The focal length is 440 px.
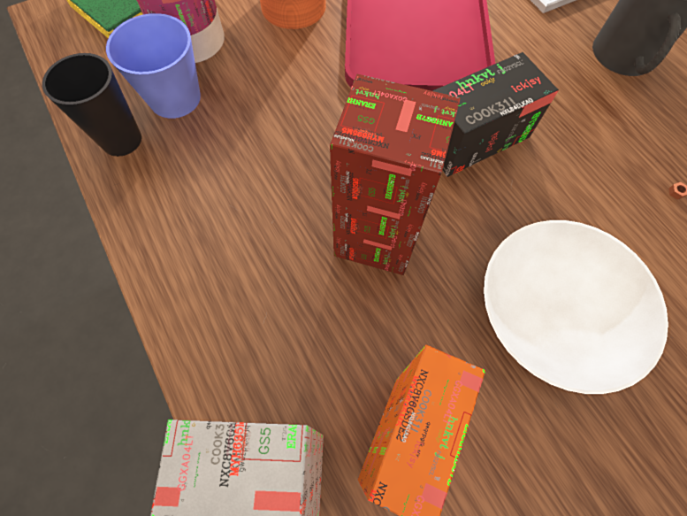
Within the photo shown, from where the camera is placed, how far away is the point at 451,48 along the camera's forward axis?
0.58 metres

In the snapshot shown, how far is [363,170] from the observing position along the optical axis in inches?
12.21

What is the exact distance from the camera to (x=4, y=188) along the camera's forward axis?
4.185 feet

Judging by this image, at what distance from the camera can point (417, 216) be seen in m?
0.34

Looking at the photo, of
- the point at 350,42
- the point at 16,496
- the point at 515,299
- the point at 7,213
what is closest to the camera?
the point at 515,299

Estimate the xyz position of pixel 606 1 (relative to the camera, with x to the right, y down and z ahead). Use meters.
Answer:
(0.374, -0.364, 0.625)

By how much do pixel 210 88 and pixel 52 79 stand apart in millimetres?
172

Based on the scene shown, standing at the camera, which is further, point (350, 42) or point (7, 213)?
point (7, 213)

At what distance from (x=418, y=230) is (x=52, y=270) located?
1168 millimetres

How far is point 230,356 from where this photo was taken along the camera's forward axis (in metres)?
0.43

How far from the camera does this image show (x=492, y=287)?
432 millimetres

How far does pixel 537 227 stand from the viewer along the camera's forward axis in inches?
17.49

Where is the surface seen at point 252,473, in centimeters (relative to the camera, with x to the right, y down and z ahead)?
(-4.0, 9.6, 19.6)

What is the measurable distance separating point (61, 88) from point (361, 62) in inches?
13.54

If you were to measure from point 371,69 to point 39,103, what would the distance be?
132.0cm

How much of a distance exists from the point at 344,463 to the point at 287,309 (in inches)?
5.99

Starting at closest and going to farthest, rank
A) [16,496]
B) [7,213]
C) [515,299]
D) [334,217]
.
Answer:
1. [334,217]
2. [515,299]
3. [16,496]
4. [7,213]

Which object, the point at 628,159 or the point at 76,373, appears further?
the point at 76,373

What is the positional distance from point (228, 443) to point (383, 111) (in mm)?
228

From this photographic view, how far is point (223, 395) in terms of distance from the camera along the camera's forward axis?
41.3cm

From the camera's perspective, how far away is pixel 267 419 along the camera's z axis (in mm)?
405

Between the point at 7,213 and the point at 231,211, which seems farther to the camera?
the point at 7,213

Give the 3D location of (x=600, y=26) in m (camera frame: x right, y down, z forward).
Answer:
(0.354, -0.318, 0.606)
